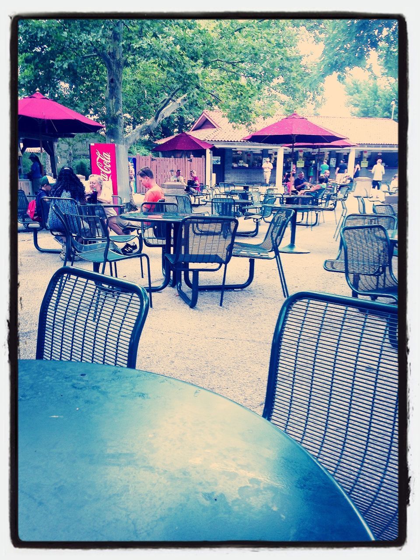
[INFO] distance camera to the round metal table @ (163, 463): 4 ft
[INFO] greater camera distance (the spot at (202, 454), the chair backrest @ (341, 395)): the chair backrest @ (341, 395)
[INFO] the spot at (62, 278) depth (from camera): 5 ft
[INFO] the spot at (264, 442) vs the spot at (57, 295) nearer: the spot at (264, 442)
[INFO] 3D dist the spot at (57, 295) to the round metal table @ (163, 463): 2 ft
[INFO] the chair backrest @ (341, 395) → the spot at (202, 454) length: 1 ft
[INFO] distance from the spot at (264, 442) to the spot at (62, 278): 2 ft
